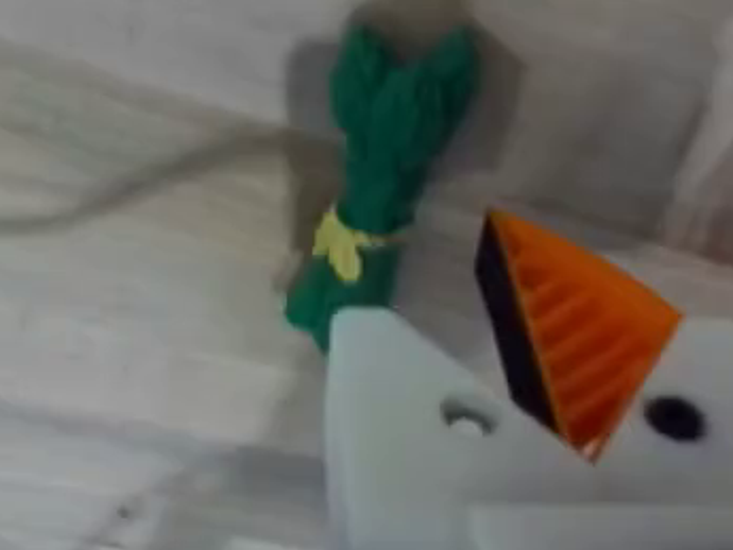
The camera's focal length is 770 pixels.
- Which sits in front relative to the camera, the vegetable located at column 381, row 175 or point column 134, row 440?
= vegetable located at column 381, row 175
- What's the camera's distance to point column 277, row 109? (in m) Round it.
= 0.20
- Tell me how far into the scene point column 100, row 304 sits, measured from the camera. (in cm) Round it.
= 23
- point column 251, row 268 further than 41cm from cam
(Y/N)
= N
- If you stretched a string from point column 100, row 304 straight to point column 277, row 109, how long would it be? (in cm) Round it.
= 8
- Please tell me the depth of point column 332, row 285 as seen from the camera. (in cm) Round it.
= 22
